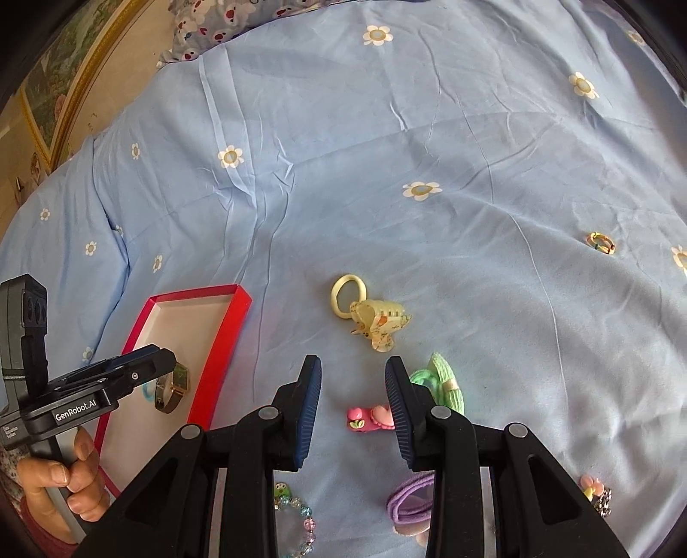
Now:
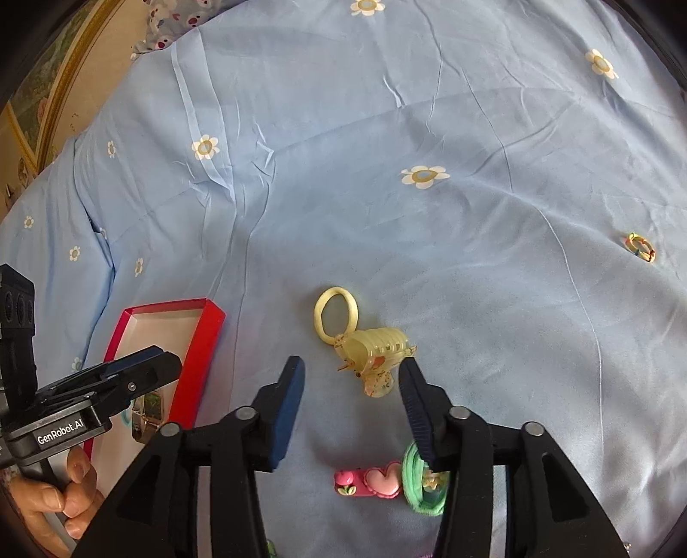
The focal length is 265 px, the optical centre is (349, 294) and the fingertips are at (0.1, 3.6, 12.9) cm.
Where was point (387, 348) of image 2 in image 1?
[389, 312]
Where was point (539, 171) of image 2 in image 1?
[518, 184]
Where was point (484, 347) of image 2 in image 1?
[462, 315]
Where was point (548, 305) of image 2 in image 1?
[513, 284]
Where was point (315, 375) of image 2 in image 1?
[331, 342]
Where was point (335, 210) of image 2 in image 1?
[348, 216]
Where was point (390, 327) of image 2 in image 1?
[391, 301]
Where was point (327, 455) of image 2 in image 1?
[340, 400]
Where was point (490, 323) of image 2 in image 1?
[467, 297]
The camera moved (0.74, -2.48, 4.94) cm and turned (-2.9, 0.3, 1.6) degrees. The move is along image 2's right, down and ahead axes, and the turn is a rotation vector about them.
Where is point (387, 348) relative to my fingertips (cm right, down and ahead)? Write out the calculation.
In image 1: (389, 312)
Lens distortion: small
With the camera's turn undone = (389, 312) rotated by (2.9, -0.3, -1.6) degrees = (388, 297)
Disparity in y = 297 - 348 = -51 px
Pixels from centre = 297 - 294 = 3 px
Depth = (focal length * move down - pixels from centre * move ahead) / disparity = (265 * (-2.48) - 3 * 4.94) / (-51) = (-657.2 - 14.82) / (-51) = -672.02 / (-51) = 13.2 cm
Right of the camera = (x - centre x) * depth / focal length = (387 - 349) * 13.2 / 265 = 1.9 cm
Down from the camera = (y - centre y) * depth / focal length = (348 - 294) * 13.2 / 265 = 2.7 cm
Offset = (right, down, depth) - fingertips = (1.9, 2.7, 13.2) - (0.1, 3.6, 12.9) = (1.8, -0.9, 0.3) cm
Between the fingers? yes
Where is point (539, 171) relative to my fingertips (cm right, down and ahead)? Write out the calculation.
In image 1: (518, 184)
Lens distortion: too large to triangulate
Depth ≈ 17.5 cm
Right of the camera ≈ 17.3 cm
Down from the camera ≈ -11.3 cm
Offset = (right, down, depth) - fingertips = (17.3, -11.3, 17.5) - (0.1, 3.6, 12.9) = (17.2, -14.9, 4.6) cm
Between the fingers? no
